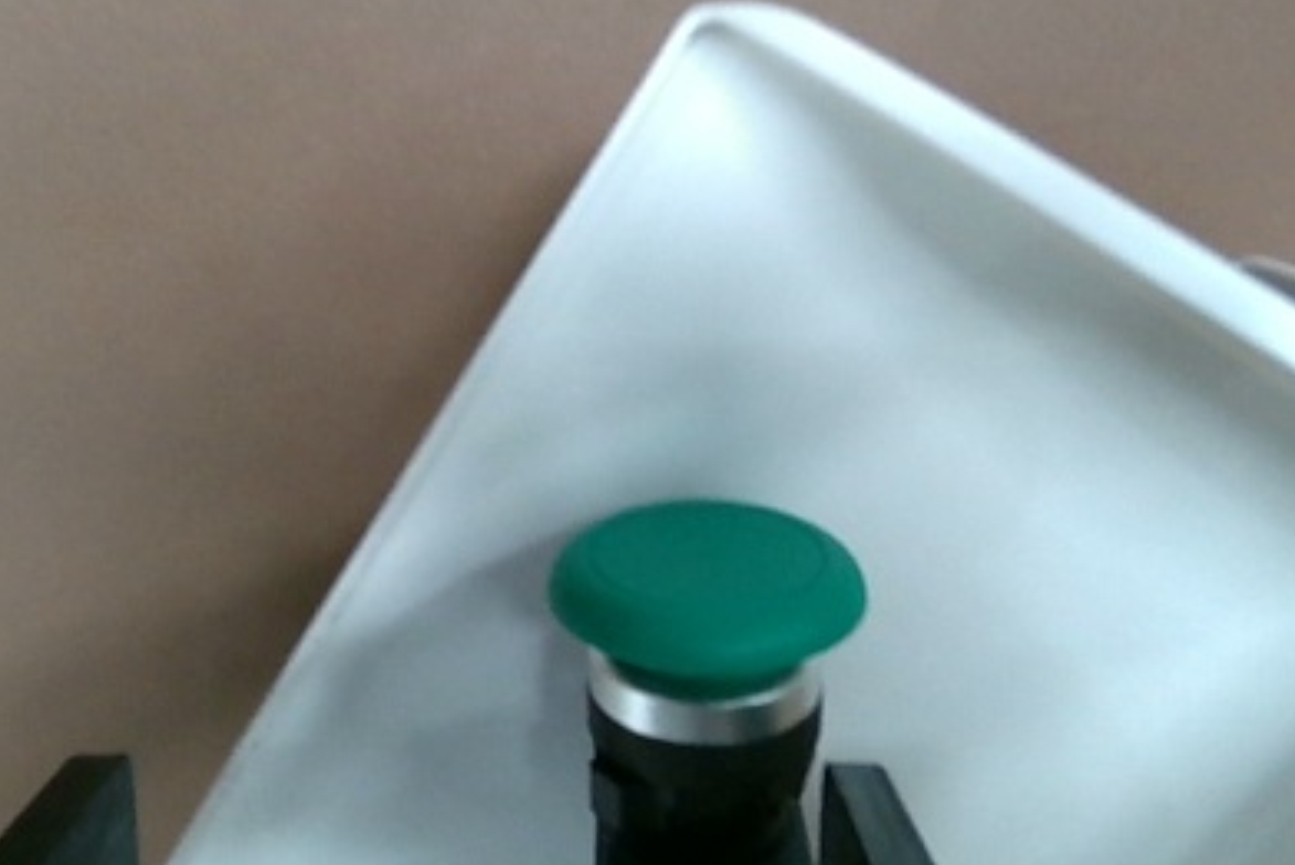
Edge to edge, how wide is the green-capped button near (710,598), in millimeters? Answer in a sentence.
To fit around the green-capped button near (710,598), the fingers should spread 40 millimetres.
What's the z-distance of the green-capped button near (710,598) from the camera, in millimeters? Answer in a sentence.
Seen from the camera, the green-capped button near (710,598) lies at a depth of 164 millimetres.
